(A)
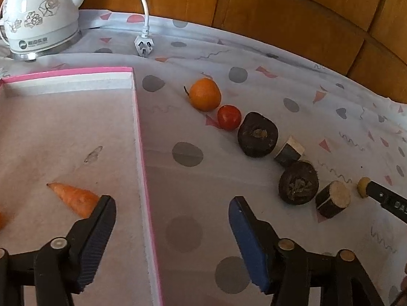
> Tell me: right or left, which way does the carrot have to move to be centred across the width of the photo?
right
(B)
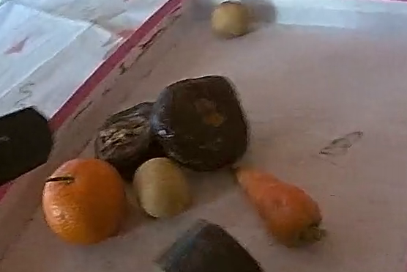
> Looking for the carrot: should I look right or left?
right
